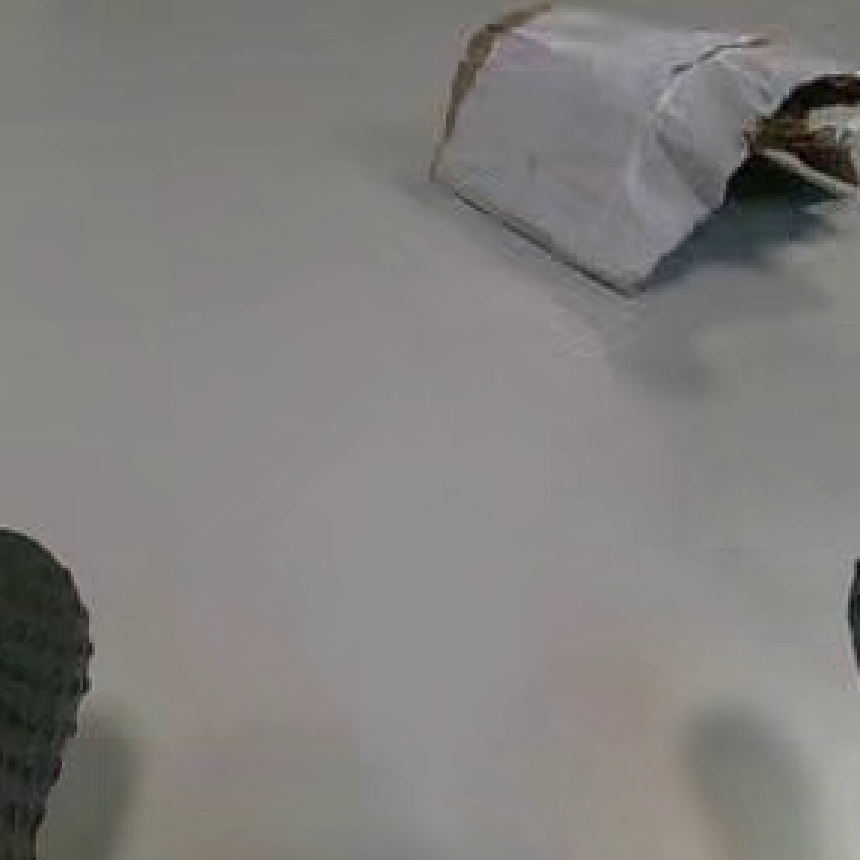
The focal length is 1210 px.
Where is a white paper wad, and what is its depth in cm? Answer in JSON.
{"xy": [602, 129], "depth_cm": 24.3}
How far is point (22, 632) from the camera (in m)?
0.09
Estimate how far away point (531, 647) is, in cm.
16.4
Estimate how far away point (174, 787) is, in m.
0.14
